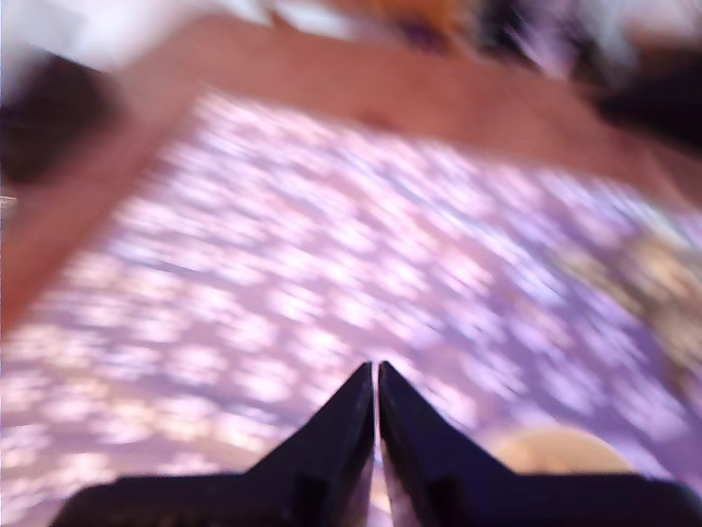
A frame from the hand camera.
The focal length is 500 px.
Measured from the camera, pixel 506,416 is 31 centimeters away.
In camera coordinates, pixel 160,392 has a depth of 34 centimeters.
Between pixel 127,79 and pixel 98,371, the lens is nearest to pixel 98,371.
From the viewpoint of this photo, pixel 155,401 is 33 centimeters away.
Pixel 179,452 is at a depth of 31 centimeters.
